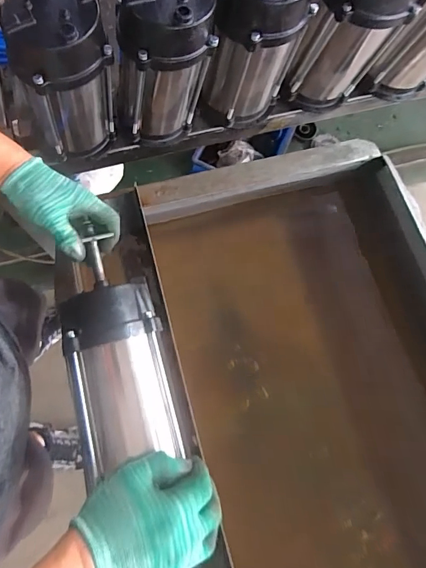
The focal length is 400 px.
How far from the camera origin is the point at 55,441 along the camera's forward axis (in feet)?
3.87

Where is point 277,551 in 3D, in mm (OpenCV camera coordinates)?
(82, 392, 759)

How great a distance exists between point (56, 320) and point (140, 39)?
3.222ft

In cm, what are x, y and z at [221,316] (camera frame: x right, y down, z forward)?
(0.4, 4.6, 80.3)

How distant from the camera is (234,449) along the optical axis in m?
0.79

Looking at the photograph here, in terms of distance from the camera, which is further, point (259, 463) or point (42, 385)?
point (42, 385)

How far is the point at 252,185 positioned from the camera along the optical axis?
66.7cm

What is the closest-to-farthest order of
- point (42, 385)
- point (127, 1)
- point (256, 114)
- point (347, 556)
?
point (127, 1)
point (256, 114)
point (347, 556)
point (42, 385)

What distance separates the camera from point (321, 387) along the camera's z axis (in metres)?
0.84

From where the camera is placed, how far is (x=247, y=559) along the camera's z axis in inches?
29.20

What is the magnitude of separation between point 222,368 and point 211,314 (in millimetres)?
96

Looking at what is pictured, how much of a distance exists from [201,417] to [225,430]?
0.160ft

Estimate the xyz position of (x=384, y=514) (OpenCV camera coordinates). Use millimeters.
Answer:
(252, 339, 788)

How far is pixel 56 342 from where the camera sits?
1.22 m

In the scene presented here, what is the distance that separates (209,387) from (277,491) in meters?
0.19

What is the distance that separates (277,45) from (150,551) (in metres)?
0.56

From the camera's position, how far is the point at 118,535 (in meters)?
0.40

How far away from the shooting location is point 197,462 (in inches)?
18.51

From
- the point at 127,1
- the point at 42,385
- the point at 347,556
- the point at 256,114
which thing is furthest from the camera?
the point at 42,385

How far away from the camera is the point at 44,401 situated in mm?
1210

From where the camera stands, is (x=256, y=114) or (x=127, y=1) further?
(x=256, y=114)

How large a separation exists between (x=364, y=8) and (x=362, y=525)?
2.547 ft

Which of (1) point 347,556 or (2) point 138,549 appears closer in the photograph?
(2) point 138,549
